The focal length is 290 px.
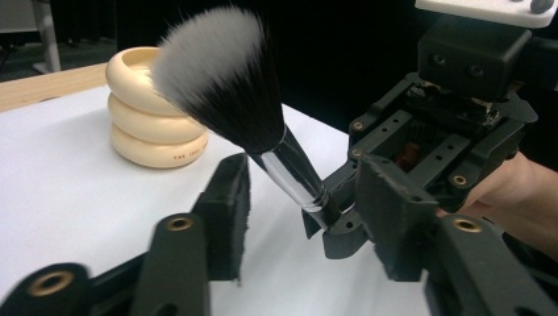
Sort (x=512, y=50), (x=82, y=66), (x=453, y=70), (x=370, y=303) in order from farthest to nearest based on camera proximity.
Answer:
(x=82, y=66)
(x=370, y=303)
(x=453, y=70)
(x=512, y=50)

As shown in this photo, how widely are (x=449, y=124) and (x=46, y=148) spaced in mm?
348

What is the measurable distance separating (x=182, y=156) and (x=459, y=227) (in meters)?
0.272

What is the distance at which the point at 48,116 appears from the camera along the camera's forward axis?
316 millimetres

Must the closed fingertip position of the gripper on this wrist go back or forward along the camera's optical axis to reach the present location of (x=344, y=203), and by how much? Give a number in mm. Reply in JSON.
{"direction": "forward", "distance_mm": 37}

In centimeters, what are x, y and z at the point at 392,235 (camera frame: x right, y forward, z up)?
(3.0, 7.6, -2.1)

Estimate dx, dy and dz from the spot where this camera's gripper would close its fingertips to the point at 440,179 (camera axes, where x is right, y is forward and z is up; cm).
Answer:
(7.0, 2.6, -0.3)

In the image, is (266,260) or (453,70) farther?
(266,260)

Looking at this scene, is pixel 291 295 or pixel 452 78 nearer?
pixel 452 78

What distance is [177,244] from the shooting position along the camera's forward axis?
63mm

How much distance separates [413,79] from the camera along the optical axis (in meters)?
0.187

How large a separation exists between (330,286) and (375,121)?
6.17 inches

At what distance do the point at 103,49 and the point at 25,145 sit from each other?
2.135 m

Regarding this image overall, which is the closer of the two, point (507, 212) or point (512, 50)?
point (512, 50)

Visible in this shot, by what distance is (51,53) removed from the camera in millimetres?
1467

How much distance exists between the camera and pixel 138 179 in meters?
0.283

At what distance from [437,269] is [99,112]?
1.272 feet

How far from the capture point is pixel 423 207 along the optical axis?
2.74 inches

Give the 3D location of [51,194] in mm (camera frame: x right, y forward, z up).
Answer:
(-196, 244, -31)

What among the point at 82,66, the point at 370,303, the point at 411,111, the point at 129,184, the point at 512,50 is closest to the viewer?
the point at 512,50

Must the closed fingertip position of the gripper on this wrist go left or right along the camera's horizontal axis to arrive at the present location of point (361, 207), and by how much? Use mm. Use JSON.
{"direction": "right", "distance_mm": 18}

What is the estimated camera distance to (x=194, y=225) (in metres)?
0.069

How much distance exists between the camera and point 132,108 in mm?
261

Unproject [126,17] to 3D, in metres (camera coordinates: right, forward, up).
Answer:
(-0.725, 1.351, 0.669)

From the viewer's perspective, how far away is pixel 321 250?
0.279m

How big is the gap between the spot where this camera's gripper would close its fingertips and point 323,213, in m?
0.018

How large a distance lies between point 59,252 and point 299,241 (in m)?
0.196
